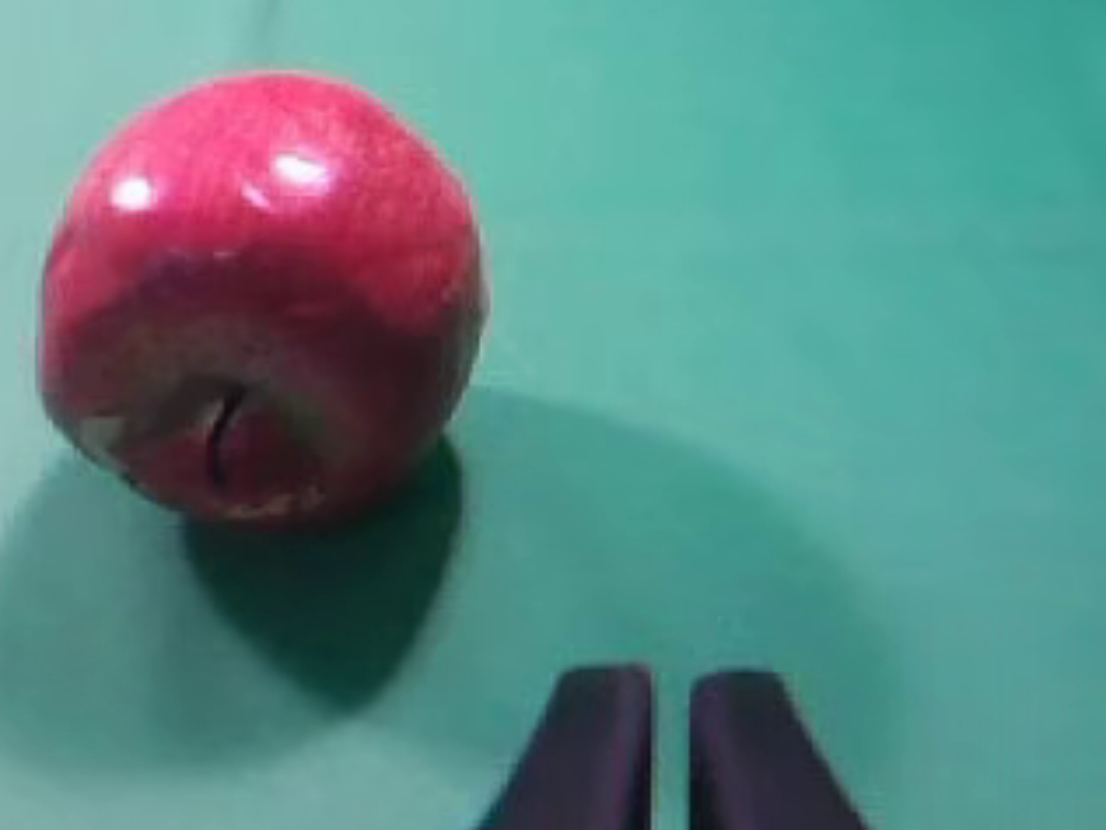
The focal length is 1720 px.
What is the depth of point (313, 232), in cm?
27.6
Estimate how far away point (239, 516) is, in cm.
30.4
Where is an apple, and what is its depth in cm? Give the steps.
Position in the image: (260, 292)
Opposite edges: (262, 75), (262, 520)
Apparent span = 520 - 75 = 445 px
Real span: about 7.7 cm
Depth = focal length * real span / apparent span = 1720 * 7.7 / 445 = 29.8 cm
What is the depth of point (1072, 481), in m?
0.333
